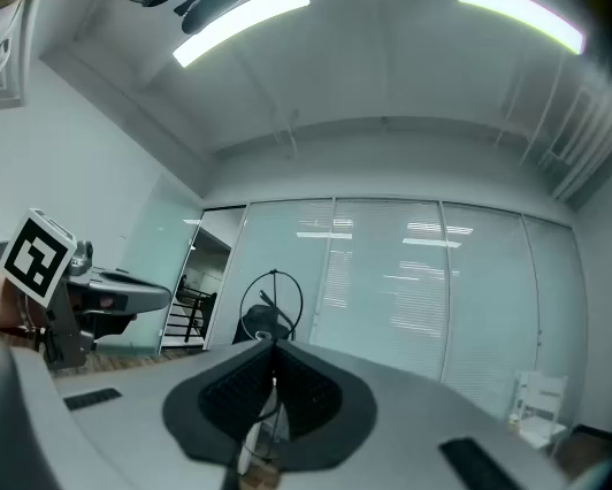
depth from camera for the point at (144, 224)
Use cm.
Approx. 169.5 centimetres.
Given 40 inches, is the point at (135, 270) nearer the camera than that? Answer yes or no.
No.
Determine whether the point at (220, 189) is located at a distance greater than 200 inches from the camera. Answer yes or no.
No.
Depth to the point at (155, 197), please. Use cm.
Approx. 183.4 centimetres.
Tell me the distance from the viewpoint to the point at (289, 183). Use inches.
Approx. 89.3 inches.
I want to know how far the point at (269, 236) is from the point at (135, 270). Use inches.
Approx. 70.9 inches.
